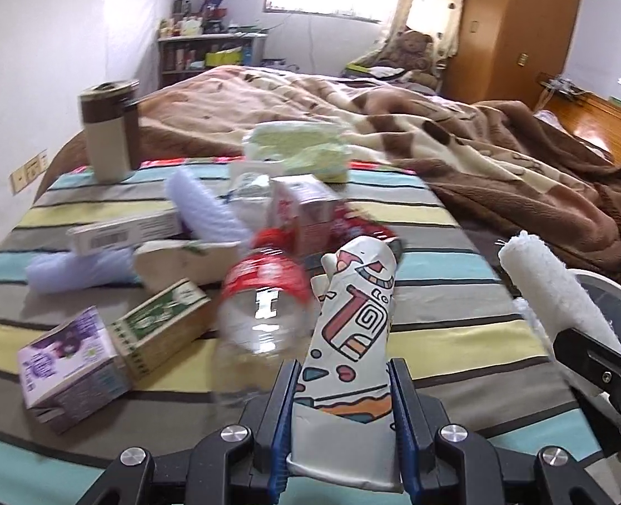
I want the one farther from the camera, point column 79, row 170 or point column 125, row 202.

point column 79, row 170

How far is point column 269, row 87 from me, looking through this camera (centimeters)?

about 120.1 centimeters

At what distance from the camera does point column 141, row 22 appear (centimeters)?

about 158.4 centimeters

Tell me the distance from the viewpoint to point column 172, row 249. (in centimeters)

about 23.8 centimeters

Quick check: how far is point column 125, row 202 from point column 79, row 170 (centimeters)?

about 19.4 centimeters

Depth of point column 542, row 19 from the viewer (centimeters)?

about 136.8 centimeters

Please tell me the depth of point column 453, row 502 as seen from the camera. (in centimeters)

about 5.4 centimeters

